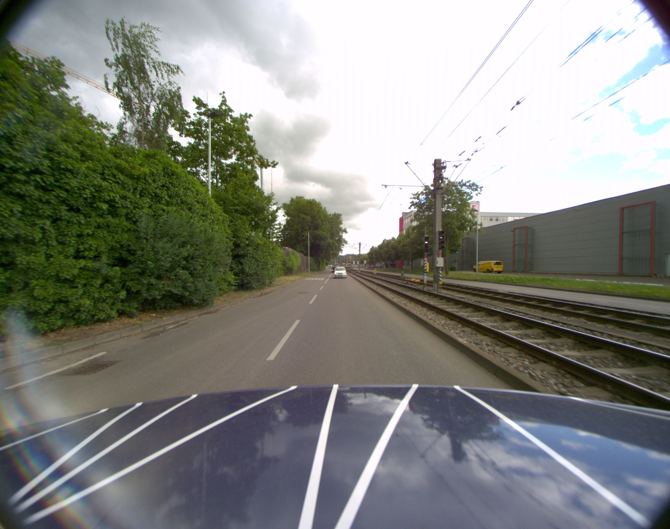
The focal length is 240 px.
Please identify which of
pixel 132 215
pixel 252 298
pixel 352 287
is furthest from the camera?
pixel 352 287

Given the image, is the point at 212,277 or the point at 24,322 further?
the point at 212,277

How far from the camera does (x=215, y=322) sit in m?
7.41

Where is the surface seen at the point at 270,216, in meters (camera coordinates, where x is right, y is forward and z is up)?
(-4.53, 16.25, 3.47)

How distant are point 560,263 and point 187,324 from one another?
44.6 meters

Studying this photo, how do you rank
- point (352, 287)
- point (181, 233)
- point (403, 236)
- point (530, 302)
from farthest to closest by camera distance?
point (403, 236), point (352, 287), point (530, 302), point (181, 233)

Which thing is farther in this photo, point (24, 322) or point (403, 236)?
point (403, 236)

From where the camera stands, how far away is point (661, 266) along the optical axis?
23.3 meters

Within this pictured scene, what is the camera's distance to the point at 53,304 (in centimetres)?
458

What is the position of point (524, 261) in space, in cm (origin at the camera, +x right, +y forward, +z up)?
(3100, 3879, 95)

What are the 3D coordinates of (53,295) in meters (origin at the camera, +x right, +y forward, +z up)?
(-5.54, 4.60, -0.56)

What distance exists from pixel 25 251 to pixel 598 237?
44915 mm

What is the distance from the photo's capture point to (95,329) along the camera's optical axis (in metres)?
5.45

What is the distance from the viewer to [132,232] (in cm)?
608

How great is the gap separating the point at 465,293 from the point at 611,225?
30.2 m

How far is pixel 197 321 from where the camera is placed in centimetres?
769

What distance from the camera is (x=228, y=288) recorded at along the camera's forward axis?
465 inches

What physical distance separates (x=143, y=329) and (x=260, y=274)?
7.47 m

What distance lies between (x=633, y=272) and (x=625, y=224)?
5.30 m

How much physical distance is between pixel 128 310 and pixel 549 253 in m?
47.1

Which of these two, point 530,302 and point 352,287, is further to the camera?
point 352,287

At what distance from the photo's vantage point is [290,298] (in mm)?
12641

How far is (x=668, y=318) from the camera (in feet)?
24.8
